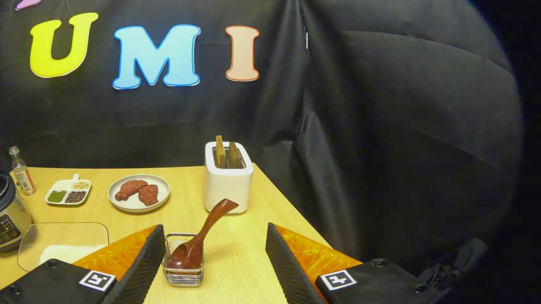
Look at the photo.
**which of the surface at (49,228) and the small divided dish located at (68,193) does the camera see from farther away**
the small divided dish located at (68,193)

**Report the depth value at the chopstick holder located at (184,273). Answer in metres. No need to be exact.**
approximately 0.28 m

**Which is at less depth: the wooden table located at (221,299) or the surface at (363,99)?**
the wooden table located at (221,299)

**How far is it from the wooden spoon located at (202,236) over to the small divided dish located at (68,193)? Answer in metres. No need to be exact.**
approximately 0.54 m

